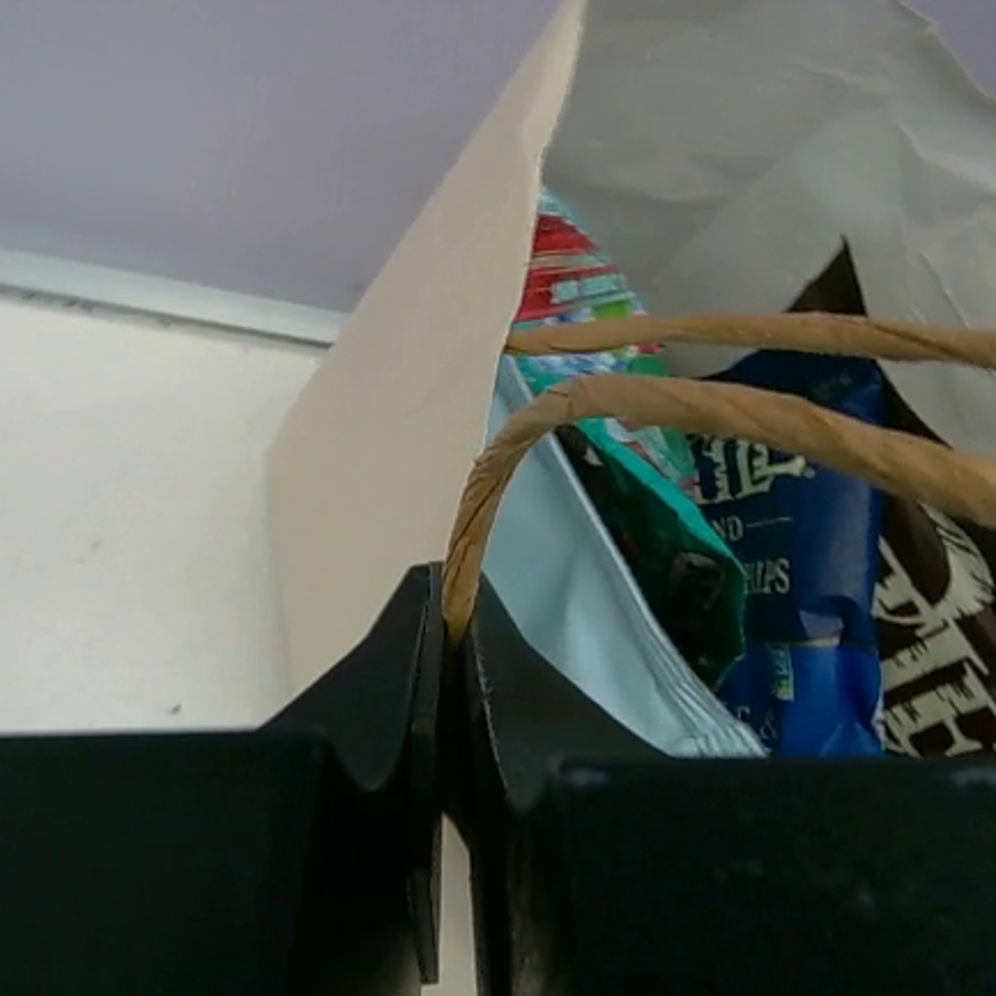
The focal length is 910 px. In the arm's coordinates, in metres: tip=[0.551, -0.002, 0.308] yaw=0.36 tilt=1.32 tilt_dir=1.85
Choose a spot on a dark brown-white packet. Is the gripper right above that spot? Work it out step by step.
Dark brown-white packet: at (967, 638)
Going straight down, the gripper lands at: (260, 757)
Offset right in the image ~ 0.184 m
Offset up in the image ~ 0.017 m
Image right, in the arm's axes = (cos(yaw), sin(yaw)) = (cos(0.36), sin(0.36)) = (0.936, 0.352)
Image up, in the arm's axes = (-sin(yaw), cos(yaw)) = (-0.352, 0.936)
Move = offset right * image right + offset up * image up = 0.184 * (0.936, 0.352) + 0.017 * (-0.352, 0.936) = (0.166, 0.081) m
New position = tip + move = (0.551, -0.002) + (0.166, 0.081) = (0.717, 0.079) m
Distance to move = sqrt(0.166**2 + 0.081**2) = 0.185 m
Lined up (within 0.02 m)? 0.185 >= 0.02, so no
